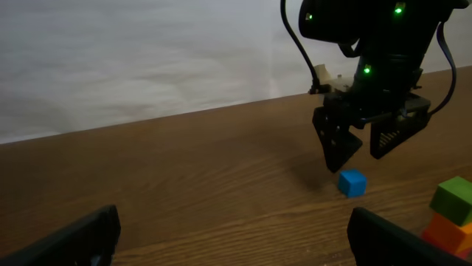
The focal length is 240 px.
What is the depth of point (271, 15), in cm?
57.5
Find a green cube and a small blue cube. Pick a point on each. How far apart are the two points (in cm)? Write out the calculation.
Green cube: pixel (456, 199), depth ~ 21.1 cm
Small blue cube: pixel (351, 183), depth ~ 32.5 cm
Offset across the image ~ 3.7 cm
Depth offset = 32.5 - 21.1 = 11.4 cm
Straight-line distance = sqrt(offset across the image**2 + depth offset**2) = sqrt(3.7**2 + 11.4**2) = 12.0 cm
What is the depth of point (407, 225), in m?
0.283
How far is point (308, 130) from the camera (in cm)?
50.5
